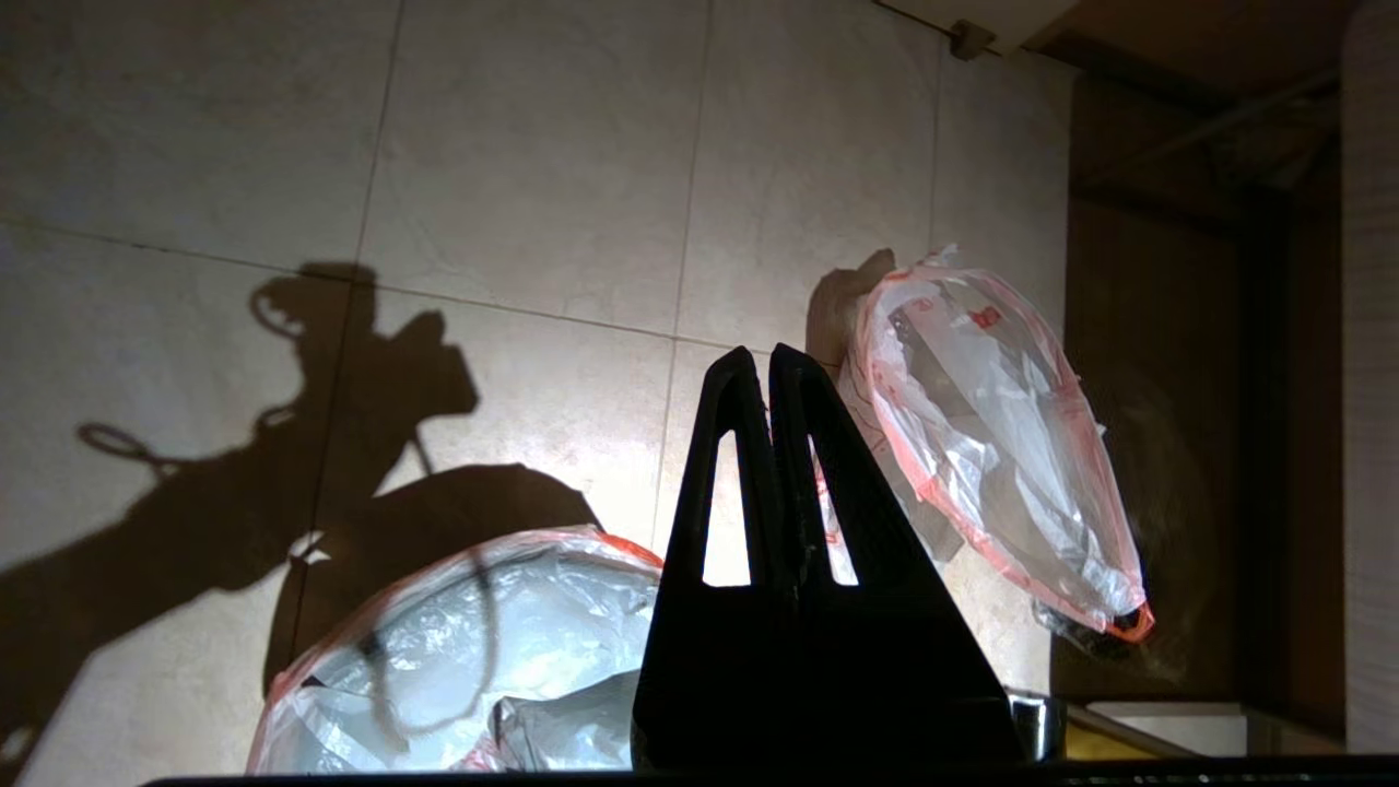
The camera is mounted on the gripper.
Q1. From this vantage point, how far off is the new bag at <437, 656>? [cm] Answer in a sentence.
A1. The range from the camera to the new bag at <437, 656> is 40.2 centimetres.

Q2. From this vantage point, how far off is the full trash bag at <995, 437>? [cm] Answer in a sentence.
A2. The range from the camera to the full trash bag at <995, 437> is 61.7 centimetres.

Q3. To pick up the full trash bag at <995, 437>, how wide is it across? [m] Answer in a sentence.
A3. In reality, the full trash bag at <995, 437> is 0.169 metres wide.

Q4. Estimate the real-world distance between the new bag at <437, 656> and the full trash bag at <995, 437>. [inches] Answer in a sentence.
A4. The estimated distance from the full trash bag at <995, 437> to the new bag at <437, 656> is 18.7 inches.

